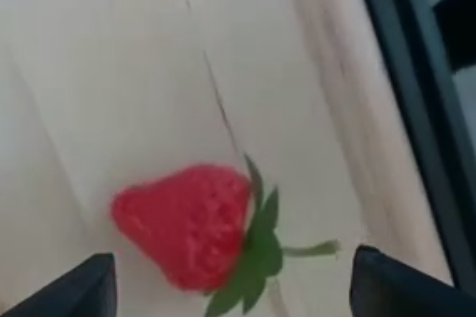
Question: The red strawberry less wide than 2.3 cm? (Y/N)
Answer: N.

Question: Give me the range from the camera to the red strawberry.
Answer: 13.6 cm.

